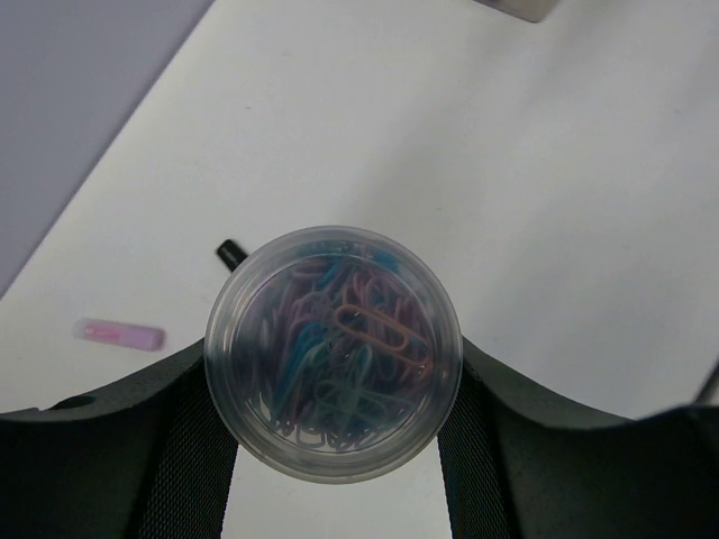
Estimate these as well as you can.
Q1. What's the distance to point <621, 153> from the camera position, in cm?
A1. 42.8

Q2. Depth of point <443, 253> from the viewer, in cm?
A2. 44.7

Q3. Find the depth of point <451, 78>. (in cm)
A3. 48.3

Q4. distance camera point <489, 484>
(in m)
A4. 0.080

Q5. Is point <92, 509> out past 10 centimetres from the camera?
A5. No

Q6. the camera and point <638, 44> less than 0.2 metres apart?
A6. No

